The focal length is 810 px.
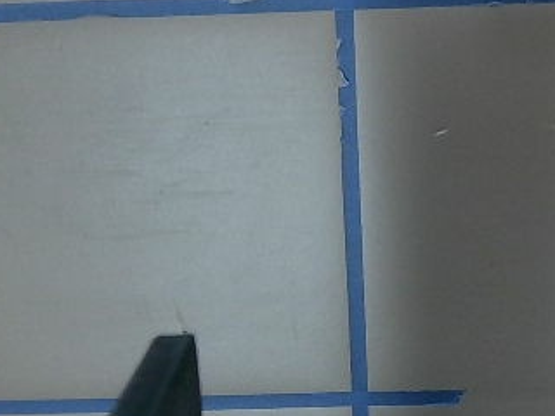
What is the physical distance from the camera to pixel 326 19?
16.76 inches

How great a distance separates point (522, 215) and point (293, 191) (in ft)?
0.42

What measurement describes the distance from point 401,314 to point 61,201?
0.670 feet

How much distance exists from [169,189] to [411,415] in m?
0.20

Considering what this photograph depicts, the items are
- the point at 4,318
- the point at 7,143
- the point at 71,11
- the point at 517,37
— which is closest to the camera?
the point at 517,37

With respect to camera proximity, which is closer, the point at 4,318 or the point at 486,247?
the point at 486,247

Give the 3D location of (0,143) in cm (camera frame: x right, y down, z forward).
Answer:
(-15.2, -3.7, 47.2)

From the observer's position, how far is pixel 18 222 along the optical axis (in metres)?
0.49

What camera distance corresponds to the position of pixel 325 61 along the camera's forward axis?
433mm

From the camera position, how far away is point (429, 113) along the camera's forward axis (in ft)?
1.42

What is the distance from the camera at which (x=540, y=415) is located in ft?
1.59

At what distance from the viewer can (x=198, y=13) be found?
0.43 meters

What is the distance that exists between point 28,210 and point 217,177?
0.11m

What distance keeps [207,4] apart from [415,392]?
10.08 inches

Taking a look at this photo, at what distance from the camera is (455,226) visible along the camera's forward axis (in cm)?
45.2

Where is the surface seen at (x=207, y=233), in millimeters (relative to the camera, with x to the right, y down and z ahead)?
(-39, 14, 473)

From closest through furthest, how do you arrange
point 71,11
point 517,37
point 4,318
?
1. point 517,37
2. point 71,11
3. point 4,318

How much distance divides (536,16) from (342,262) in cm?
17.5

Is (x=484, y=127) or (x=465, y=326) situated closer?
(x=484, y=127)

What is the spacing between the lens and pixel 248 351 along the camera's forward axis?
1.620 ft

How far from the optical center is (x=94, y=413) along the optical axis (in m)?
0.52

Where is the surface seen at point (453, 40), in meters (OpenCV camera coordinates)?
(0.093, -0.089, 0.420)
